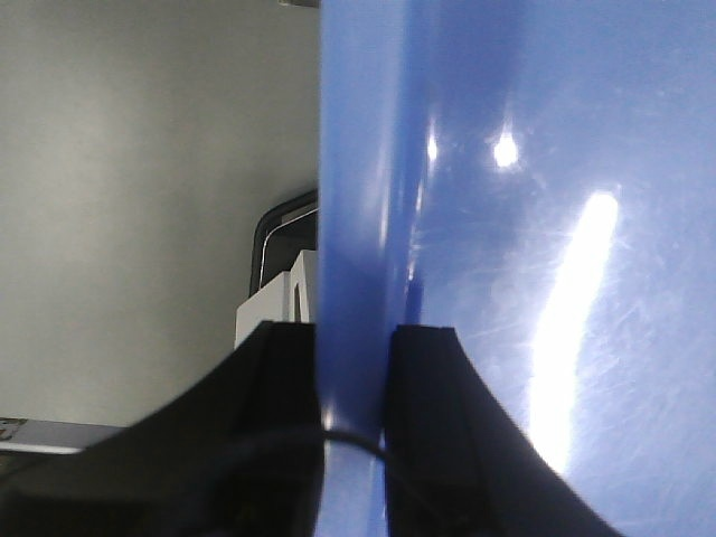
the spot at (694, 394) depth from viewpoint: 7 in
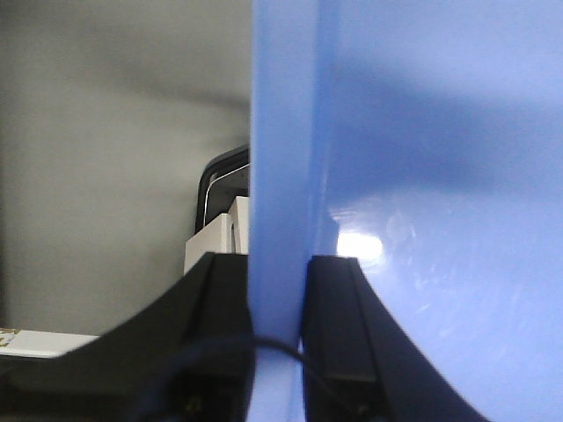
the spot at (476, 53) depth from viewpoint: 5 in
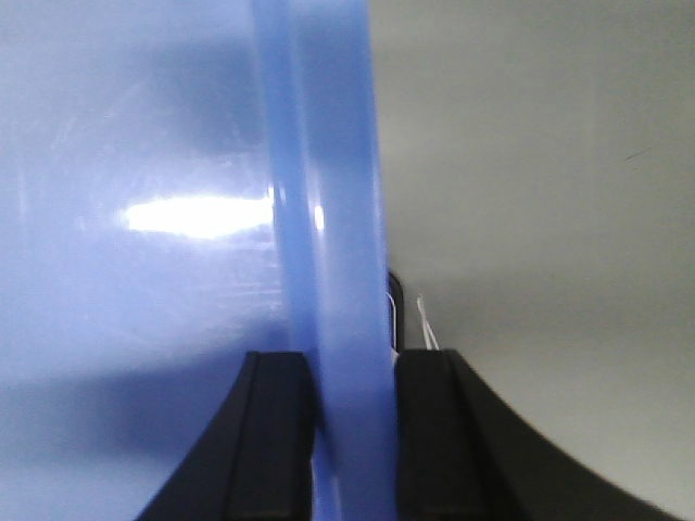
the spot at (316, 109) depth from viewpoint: 4 in
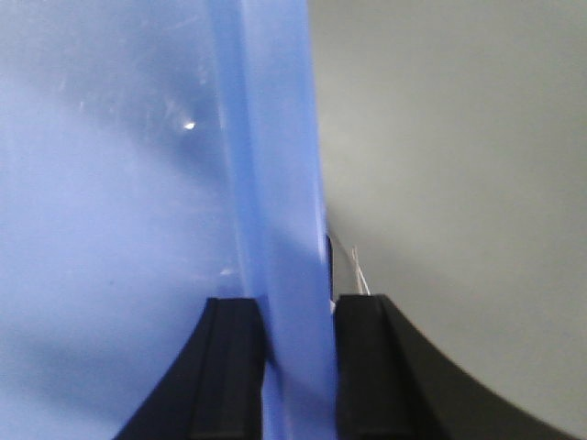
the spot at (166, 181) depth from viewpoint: 5 in
